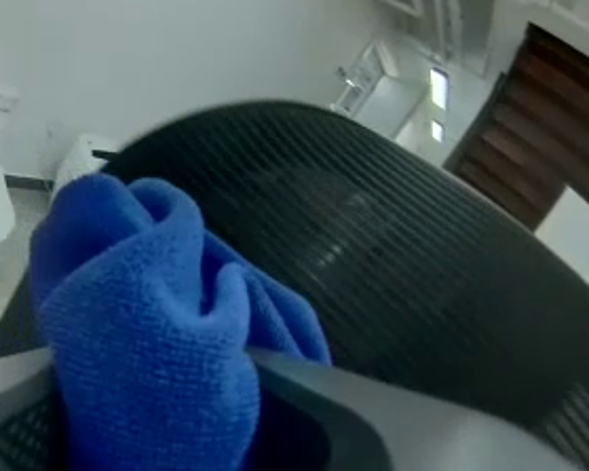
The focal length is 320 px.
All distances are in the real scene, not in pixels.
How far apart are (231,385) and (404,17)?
3.908 m

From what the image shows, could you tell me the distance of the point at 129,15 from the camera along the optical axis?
1.214 m

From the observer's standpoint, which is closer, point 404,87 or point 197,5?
point 197,5

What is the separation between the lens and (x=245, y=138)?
0.418ft

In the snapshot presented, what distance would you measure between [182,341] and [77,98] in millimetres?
1795

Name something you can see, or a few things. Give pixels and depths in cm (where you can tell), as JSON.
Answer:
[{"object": "cloth", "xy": [144, 408], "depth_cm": 6.1}, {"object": "curved mesh", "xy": [427, 262]}]

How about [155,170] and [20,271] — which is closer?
[155,170]

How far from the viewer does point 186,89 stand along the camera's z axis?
182.5cm

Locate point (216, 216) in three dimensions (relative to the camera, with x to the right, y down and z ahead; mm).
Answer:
(-30, -7, 126)

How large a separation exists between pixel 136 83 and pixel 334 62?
199.7 cm

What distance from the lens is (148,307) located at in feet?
0.202

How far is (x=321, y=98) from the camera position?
3104mm

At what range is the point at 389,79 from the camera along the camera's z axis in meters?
3.860

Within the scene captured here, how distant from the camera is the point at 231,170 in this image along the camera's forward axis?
0.127 m

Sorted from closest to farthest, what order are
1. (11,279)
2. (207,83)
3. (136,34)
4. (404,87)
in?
(11,279)
(136,34)
(207,83)
(404,87)

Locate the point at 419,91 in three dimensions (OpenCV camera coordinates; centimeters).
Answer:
(146.9, -152.1, 351.6)

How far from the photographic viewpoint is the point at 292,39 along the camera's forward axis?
7.294 feet

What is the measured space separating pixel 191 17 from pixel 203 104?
63.6cm
